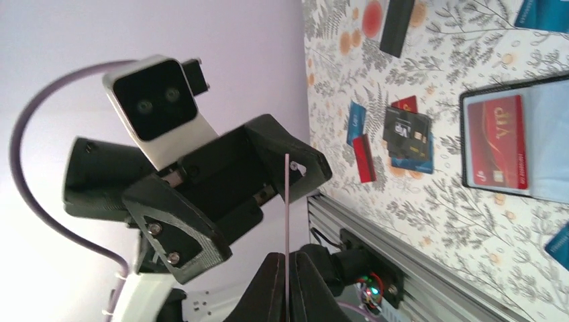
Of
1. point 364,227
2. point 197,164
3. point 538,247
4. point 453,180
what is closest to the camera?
point 197,164

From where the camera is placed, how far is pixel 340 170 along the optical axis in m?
0.624

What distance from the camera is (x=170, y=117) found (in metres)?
0.182

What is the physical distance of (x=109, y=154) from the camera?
0.765ft

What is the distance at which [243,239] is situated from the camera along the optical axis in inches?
31.34

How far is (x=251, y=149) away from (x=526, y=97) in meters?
0.240

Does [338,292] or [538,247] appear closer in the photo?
[538,247]

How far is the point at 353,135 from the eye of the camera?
1.807 feet

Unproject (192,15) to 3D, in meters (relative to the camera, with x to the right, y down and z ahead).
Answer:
(-0.218, -0.346, 0.670)

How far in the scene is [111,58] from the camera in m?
0.631

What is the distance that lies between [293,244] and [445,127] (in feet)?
1.976

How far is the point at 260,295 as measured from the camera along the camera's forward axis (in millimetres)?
64

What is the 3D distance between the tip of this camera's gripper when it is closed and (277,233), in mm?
749

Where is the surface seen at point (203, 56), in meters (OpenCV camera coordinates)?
(-0.197, -0.259, 0.690)

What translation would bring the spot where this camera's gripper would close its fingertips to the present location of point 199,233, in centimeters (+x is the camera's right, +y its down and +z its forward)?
(-3.8, -0.4, 2.6)

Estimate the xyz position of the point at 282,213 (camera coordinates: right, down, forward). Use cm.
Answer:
(-0.9, 14.3, 82.3)

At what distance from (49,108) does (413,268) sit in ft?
2.516

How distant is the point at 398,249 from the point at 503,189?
21.8 cm

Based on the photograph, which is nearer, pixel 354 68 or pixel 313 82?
pixel 354 68

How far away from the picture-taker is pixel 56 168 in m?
0.625

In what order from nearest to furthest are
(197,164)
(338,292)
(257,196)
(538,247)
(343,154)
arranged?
(197,164)
(257,196)
(538,247)
(338,292)
(343,154)

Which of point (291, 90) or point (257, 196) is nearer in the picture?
point (257, 196)

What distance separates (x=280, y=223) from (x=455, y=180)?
552 mm

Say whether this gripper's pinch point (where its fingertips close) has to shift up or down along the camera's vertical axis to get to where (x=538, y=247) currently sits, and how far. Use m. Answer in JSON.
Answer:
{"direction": "down", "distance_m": 0.043}

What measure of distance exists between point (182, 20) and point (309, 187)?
2.151ft

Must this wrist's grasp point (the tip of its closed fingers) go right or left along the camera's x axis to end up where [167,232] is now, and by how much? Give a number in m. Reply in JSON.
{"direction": "left", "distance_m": 0.070}

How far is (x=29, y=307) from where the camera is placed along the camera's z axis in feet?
2.220
